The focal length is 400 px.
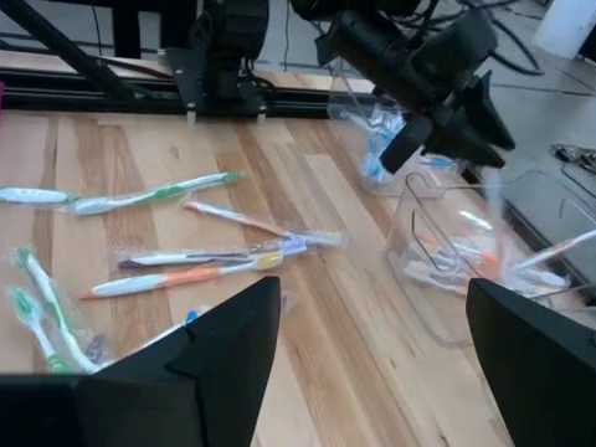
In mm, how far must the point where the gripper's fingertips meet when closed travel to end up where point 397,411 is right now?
278

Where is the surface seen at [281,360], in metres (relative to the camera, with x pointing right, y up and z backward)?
(-0.014, -0.119, -0.353)

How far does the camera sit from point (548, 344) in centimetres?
6.7

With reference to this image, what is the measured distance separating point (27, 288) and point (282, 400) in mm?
232

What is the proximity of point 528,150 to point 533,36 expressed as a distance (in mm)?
3469

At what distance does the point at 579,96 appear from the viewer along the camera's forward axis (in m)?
4.384

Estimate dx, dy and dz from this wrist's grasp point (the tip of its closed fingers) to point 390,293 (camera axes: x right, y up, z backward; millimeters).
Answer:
(81, -58, -328)

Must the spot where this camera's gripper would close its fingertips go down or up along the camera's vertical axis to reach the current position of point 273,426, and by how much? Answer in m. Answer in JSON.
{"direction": "down", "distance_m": 0.137}

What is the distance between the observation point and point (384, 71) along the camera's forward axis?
1.210 ft

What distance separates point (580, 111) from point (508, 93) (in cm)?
87.2

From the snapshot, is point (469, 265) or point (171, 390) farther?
point (469, 265)

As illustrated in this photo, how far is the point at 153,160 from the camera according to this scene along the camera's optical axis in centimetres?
52.0

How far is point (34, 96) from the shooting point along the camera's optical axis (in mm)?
540

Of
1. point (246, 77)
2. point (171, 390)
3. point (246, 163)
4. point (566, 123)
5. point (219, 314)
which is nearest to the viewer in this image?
point (171, 390)

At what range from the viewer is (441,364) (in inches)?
14.99

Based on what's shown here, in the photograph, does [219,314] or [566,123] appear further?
[566,123]

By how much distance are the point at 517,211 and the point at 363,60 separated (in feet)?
1.232

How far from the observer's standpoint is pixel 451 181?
641mm

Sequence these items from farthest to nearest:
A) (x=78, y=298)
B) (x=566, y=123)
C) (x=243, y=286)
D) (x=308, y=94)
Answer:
(x=566, y=123)
(x=308, y=94)
(x=243, y=286)
(x=78, y=298)

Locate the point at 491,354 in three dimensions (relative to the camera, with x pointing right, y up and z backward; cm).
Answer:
(4.4, -3.0, -8.9)

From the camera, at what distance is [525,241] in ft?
1.853

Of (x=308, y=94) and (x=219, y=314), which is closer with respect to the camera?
(x=219, y=314)

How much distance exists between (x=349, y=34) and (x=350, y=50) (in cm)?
1.4

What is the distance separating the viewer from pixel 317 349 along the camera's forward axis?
0.367 metres

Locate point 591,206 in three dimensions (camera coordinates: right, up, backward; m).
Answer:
(1.959, 0.112, -2.502)

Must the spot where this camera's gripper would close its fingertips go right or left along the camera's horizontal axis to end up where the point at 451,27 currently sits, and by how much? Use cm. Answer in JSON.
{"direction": "right", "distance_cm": 10.7}

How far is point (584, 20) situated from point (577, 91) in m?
1.265
